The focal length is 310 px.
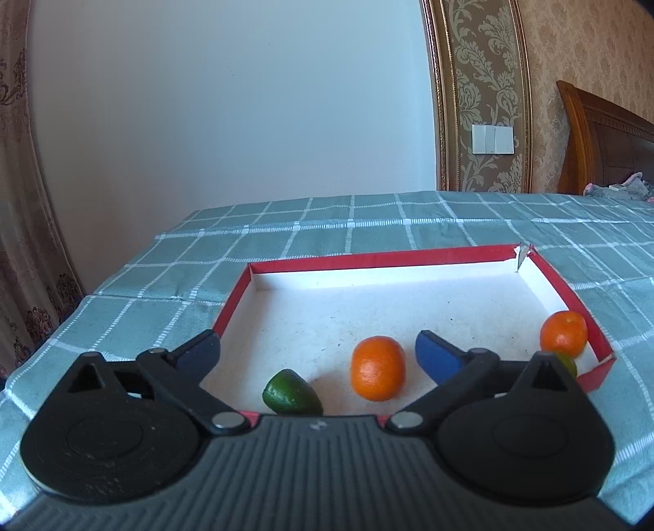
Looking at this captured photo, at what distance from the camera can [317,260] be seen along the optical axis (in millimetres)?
323

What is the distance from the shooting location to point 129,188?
76.6 cm

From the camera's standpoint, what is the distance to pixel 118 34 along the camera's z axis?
1.833 ft

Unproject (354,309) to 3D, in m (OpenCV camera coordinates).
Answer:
(0.035, 0.047, 0.287)

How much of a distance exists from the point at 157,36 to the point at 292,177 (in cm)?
60.0

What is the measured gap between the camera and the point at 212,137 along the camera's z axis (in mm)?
752

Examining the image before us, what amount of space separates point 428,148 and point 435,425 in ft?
2.85

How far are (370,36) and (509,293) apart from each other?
763 millimetres

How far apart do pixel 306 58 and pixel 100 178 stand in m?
0.69

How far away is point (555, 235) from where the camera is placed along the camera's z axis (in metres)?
0.38

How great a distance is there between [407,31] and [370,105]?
0.877ft

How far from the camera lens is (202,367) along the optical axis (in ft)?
0.37

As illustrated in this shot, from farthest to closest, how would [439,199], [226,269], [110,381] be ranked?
[439,199] → [226,269] → [110,381]

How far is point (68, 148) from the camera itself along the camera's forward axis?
0.66 metres

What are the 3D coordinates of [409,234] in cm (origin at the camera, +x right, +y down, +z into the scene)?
(13.5, -3.6, 43.6)

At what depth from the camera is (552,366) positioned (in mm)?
74

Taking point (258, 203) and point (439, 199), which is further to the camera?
point (258, 203)

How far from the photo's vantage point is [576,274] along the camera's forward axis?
11.05 inches

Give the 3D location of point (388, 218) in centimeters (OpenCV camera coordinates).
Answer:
(11.8, -6.8, 49.7)

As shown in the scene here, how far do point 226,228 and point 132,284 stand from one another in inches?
7.94

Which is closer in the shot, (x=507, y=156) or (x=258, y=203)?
(x=258, y=203)

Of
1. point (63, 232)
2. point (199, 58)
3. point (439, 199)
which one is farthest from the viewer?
point (63, 232)
